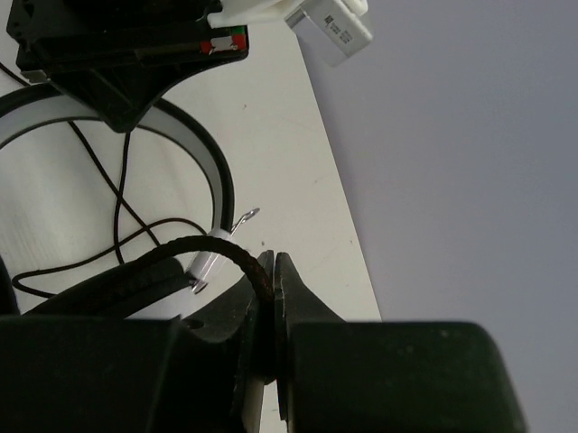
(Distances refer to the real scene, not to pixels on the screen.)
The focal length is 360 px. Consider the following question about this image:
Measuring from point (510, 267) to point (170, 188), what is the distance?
1.576 ft

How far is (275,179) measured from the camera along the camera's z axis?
549 mm

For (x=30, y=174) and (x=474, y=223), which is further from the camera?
(x=474, y=223)

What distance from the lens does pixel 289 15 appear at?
0.153 metres

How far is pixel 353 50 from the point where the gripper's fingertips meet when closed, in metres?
0.106

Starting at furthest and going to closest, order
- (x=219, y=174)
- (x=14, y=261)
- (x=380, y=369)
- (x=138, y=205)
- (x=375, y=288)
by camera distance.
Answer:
(x=375, y=288) → (x=138, y=205) → (x=14, y=261) → (x=219, y=174) → (x=380, y=369)

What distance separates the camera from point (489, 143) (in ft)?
1.557

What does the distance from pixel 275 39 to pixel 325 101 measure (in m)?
0.133

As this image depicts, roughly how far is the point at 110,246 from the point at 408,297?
49.3cm

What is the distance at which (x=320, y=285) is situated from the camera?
58.3cm

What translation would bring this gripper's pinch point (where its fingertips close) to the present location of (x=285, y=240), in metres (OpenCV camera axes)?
(0.001, 0.012, 0.396)

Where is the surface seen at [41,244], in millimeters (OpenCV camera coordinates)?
(-238, 22, 337)

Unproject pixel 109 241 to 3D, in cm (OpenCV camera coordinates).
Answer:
(-19.3, 2.1, 37.8)

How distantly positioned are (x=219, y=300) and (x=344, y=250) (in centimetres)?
55.5

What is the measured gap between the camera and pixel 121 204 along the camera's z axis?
392 millimetres

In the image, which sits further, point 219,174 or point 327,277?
point 327,277

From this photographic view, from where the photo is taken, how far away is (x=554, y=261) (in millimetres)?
463

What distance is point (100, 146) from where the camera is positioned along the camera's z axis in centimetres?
38.4

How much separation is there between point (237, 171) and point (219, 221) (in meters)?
0.287

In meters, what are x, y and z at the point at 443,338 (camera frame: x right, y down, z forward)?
(0.015, 0.012, 0.035)

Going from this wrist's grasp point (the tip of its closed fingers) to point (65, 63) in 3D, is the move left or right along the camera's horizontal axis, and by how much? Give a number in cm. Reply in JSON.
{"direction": "left", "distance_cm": 9.2}

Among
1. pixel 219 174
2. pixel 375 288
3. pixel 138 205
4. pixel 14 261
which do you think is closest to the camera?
pixel 219 174

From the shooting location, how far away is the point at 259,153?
53.3cm

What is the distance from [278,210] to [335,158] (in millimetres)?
181

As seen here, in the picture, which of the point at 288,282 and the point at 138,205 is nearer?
the point at 288,282

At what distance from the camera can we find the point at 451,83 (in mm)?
484

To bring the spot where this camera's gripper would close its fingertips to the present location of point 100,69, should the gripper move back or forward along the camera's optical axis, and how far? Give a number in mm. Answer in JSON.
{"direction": "forward", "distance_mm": 23}
